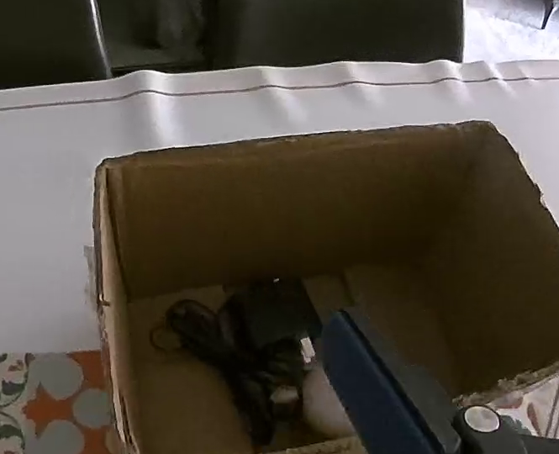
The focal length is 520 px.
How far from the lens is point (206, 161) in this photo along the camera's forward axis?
0.840 ft

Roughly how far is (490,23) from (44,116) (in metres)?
2.380

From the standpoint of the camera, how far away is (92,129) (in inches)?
18.35

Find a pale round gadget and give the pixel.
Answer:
[321,396]

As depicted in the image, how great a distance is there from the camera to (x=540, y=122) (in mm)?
576

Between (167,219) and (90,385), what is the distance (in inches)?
5.38

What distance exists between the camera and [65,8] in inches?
19.30

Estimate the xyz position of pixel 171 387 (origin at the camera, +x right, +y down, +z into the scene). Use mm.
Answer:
(-67, 107, 326)

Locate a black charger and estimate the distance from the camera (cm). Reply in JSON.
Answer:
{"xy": [266, 314], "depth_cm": 34.4}

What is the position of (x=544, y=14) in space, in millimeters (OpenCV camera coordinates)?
(1489, -1019, 2333)

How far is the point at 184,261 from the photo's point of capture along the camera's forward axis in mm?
327

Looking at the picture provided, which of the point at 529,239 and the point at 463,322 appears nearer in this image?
the point at 529,239

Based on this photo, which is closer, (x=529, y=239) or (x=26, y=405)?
(x=529, y=239)

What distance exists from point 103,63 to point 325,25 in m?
0.342

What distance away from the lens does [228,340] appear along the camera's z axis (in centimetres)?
33.9

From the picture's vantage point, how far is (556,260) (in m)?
0.263

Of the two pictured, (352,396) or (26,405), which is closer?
(352,396)

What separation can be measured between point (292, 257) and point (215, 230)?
7.1 cm

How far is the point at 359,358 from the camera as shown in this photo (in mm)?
104
